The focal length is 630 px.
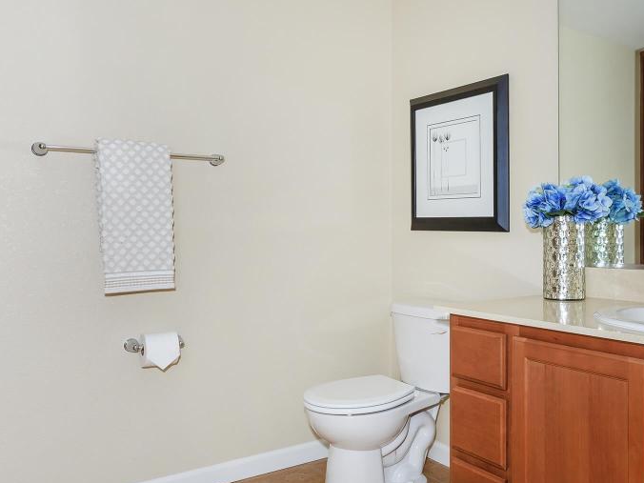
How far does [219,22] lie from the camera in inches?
107

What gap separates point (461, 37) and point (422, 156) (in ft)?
1.74

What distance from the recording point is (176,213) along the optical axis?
260cm

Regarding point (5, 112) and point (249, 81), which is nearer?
point (5, 112)

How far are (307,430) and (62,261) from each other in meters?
1.27

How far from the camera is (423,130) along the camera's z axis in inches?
113

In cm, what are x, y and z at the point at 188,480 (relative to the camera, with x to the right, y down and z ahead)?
(-54, 98, 260)

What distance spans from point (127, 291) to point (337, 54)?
145cm

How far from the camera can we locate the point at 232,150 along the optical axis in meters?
2.74

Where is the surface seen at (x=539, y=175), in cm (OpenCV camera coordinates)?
(82, -25, 229)

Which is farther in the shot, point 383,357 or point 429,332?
point 383,357

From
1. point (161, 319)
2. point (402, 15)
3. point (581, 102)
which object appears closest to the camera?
point (581, 102)

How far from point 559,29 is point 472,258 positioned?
94 cm

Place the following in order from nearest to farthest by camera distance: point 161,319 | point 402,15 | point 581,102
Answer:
point 581,102 < point 161,319 < point 402,15

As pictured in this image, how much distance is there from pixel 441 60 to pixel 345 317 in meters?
1.25

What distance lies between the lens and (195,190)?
2.64m

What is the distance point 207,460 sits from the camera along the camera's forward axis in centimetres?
266

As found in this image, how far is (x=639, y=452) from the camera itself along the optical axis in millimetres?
1303

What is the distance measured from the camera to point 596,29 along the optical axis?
6.87 ft

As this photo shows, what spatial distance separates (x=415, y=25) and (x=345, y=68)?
1.25 feet

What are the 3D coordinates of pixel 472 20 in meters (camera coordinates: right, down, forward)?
(0.63, -0.91, 2.63)

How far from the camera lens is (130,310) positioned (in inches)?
99.0
